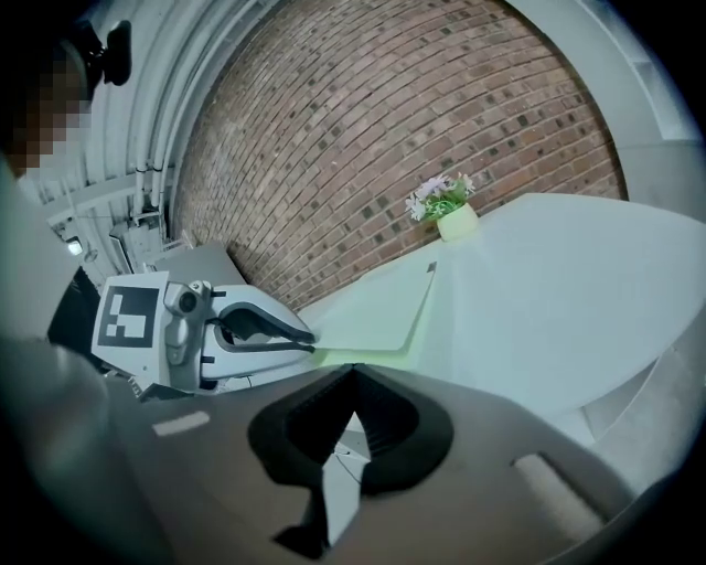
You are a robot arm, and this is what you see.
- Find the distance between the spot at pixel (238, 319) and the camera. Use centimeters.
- 15.2 centimeters
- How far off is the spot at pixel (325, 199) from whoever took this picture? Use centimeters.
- 68.8 centimeters
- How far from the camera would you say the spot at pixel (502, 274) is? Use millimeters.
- 205 millimeters
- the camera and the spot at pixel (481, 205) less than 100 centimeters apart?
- yes
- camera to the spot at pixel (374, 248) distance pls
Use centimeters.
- 71.0 centimeters
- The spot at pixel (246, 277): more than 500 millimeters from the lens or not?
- yes
